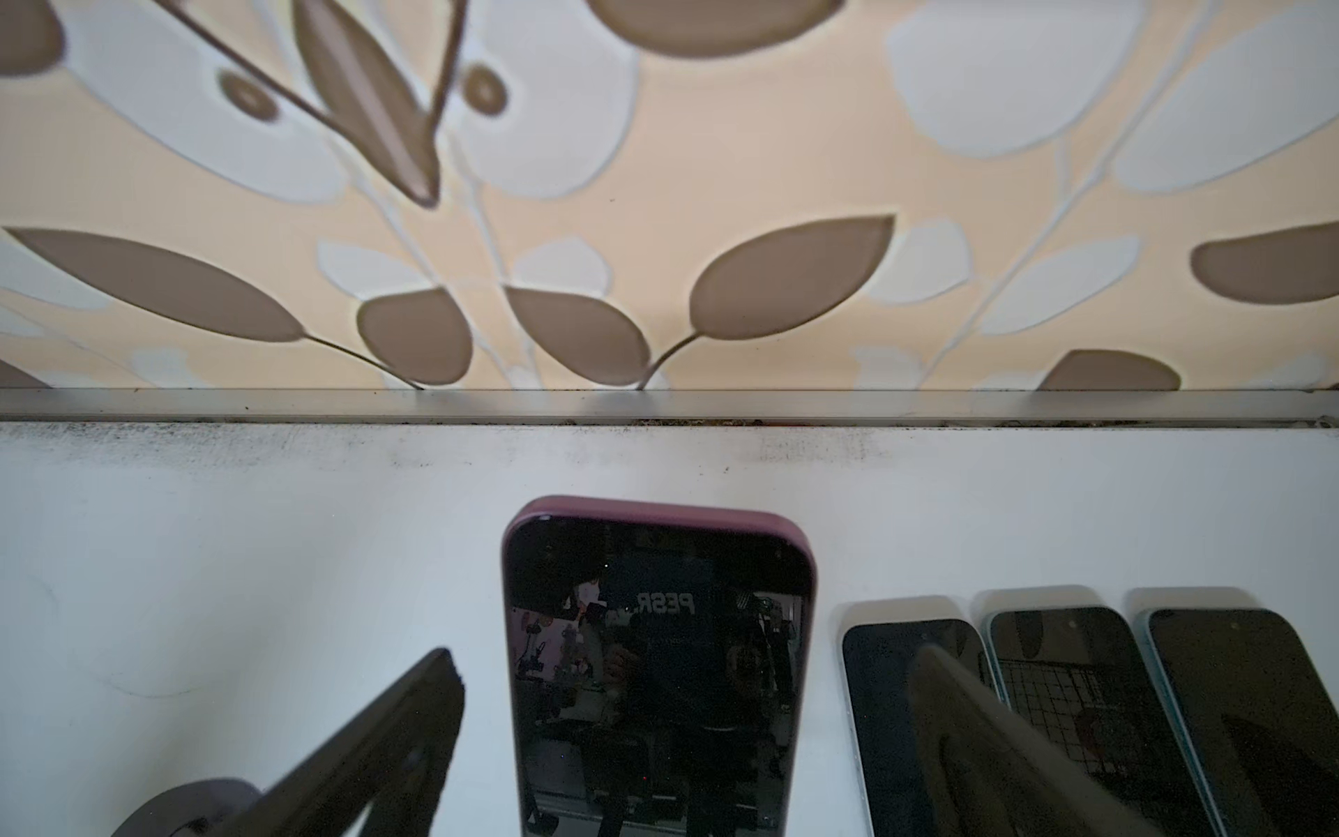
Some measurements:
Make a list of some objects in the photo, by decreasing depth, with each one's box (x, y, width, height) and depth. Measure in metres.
- black smartphone: [842, 619, 152, 218], 0.231 m
- black smartphone: [988, 607, 225, 230], 0.226 m
- pink smartphone: [503, 497, 312, 340], 0.108 m

